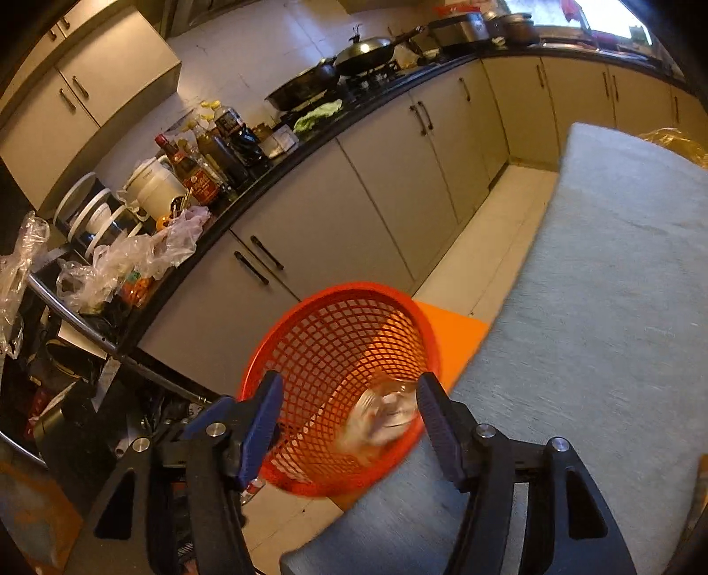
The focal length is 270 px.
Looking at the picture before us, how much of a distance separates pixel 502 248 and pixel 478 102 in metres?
0.78

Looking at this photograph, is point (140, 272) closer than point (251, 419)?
No

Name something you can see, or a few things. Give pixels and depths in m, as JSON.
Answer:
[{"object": "basket", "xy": [327, 345], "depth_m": 0.337}, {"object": "red bottle label", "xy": [202, 183], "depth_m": 0.630}, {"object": "orange stand", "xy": [451, 335], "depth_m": 0.382}]

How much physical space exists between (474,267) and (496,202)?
490 millimetres

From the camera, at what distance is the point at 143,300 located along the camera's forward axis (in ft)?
1.81

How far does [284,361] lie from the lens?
1.026 feet

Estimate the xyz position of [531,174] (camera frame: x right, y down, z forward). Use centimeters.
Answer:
(111.4, -79.8, 122.9)

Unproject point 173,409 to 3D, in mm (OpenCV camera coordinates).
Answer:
(-544, 323, 669)

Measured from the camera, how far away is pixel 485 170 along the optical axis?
3.906 ft

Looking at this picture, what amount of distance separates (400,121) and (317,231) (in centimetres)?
50.1

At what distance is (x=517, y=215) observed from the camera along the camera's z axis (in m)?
1.13

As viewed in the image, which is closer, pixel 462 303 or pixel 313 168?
pixel 313 168

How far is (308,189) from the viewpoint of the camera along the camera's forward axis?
68.3 centimetres

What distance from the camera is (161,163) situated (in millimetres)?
626

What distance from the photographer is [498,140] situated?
1184 millimetres

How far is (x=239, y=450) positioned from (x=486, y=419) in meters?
0.15

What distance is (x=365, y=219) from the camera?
844mm

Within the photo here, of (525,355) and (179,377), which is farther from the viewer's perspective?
(179,377)
